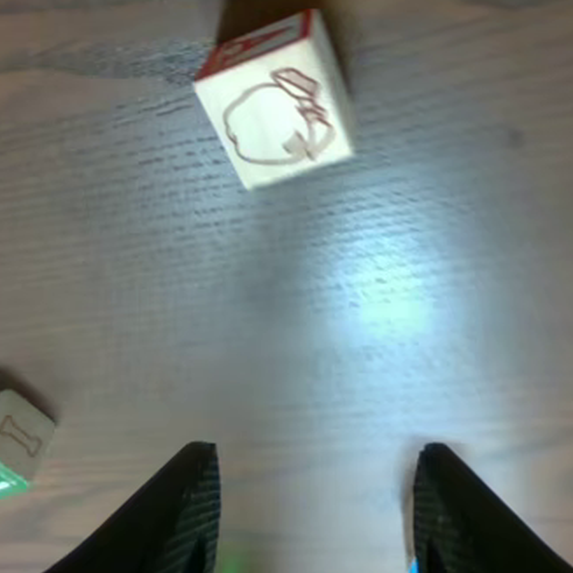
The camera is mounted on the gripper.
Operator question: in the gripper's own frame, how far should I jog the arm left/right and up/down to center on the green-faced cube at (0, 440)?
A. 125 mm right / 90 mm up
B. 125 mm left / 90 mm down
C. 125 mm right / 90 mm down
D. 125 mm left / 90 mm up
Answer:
B. 125 mm left / 90 mm down
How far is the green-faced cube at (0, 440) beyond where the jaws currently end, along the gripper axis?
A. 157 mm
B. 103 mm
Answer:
B. 103 mm
